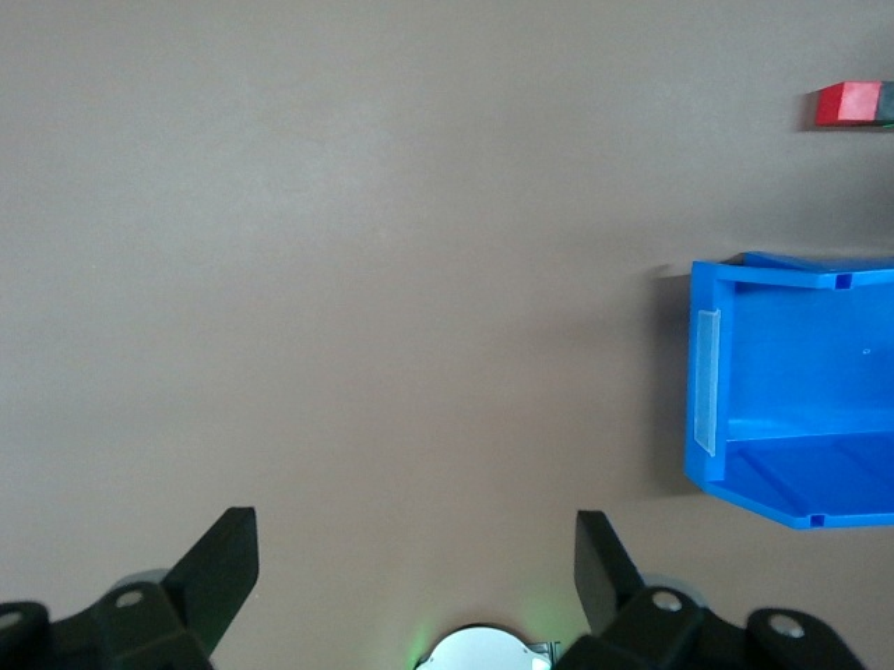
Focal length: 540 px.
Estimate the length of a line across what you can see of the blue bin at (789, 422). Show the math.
Real size ≈ 24.9 cm
Edge pixels: (789, 257), (789, 525)
Size in pixels = 525 - 257 = 268 px
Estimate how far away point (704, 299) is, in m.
0.53
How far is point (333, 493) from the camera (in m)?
0.66
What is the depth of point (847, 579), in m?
0.65
